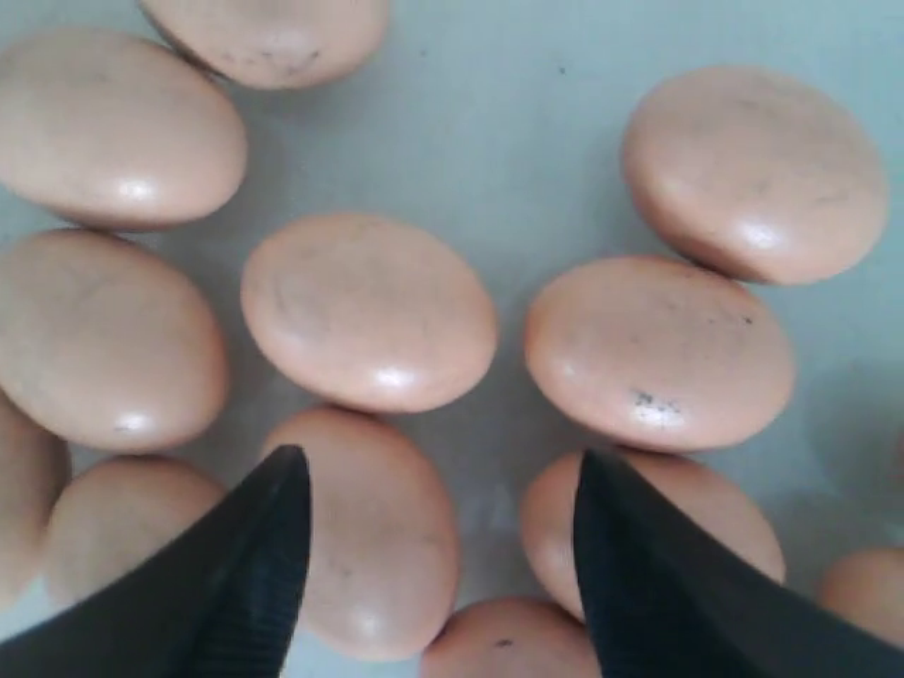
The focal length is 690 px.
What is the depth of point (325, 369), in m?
0.134
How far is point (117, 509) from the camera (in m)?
0.143
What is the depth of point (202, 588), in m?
0.075
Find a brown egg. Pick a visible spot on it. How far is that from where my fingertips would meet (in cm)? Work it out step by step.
Where the fingertips would meet: pixel (446, 494), depth ≈ 12.0 cm
Brown egg: pixel (757, 177), depth ≈ 13.8 cm
Forward = object depth − fingertip depth = 13.8 − 12.0 = 1.8 cm
Right of the fingertips ≈ 6.1 cm
Down from the fingertips ≈ -5.8 cm
Straight-line distance = √(forward² + right² + down²) = √(1.8² + 6.1² + (-5.8)²) = 8.6 cm
